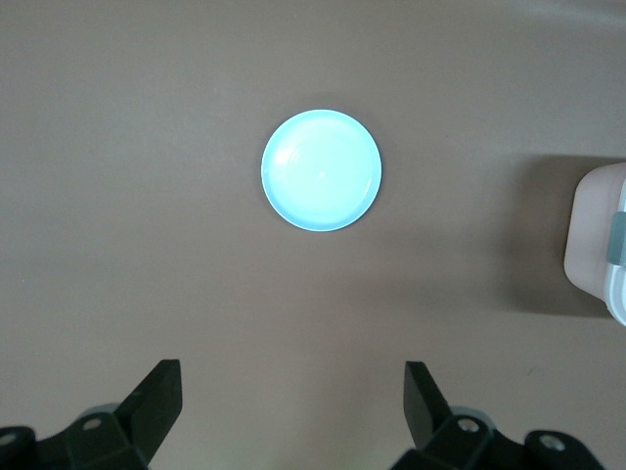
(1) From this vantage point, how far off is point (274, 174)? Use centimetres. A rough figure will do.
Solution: Approximately 61 cm
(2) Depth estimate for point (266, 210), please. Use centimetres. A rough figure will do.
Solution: Approximately 62 cm
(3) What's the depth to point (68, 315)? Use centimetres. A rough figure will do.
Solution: Approximately 66 cm
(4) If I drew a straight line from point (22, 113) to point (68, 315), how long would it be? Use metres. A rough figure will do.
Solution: Approximately 0.34 m
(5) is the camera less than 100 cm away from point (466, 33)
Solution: Yes
